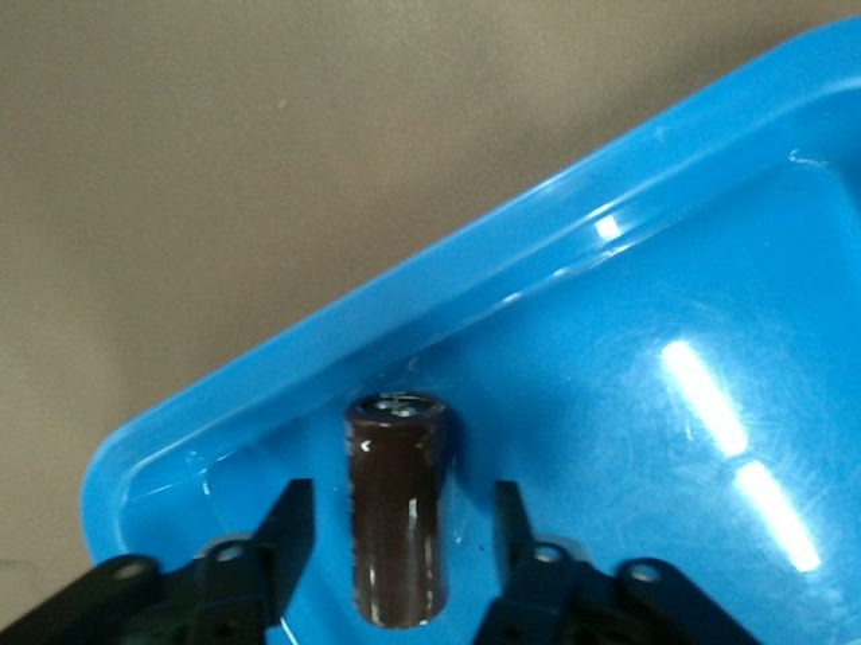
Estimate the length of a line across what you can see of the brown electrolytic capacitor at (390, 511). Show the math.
Actual size ≈ 2.3 cm
Endpoints: (350, 511), (439, 511)
Size in pixels = 439 - 350 = 89 px
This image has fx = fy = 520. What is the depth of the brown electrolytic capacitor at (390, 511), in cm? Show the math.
Depth = focal length · actual size / size in pixels = 520 · 2.3 / 89 = 13.4 cm
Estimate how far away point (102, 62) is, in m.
0.165
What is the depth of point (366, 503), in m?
0.132
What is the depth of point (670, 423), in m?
0.148
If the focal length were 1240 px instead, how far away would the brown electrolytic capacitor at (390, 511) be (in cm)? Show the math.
Depth = focal length · actual size / size in pixels = 1240 · 2.3 / 89 = 32.0 cm
